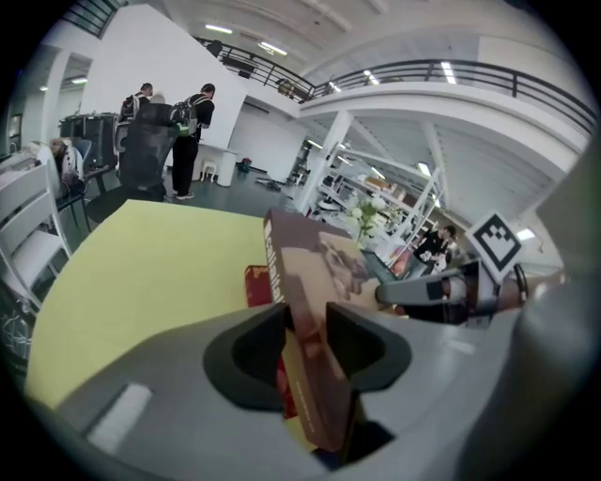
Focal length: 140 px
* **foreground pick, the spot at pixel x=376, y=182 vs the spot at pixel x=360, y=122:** The spot at pixel x=376, y=182.
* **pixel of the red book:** x=258, y=285
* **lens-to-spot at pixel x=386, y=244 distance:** 157 cm.
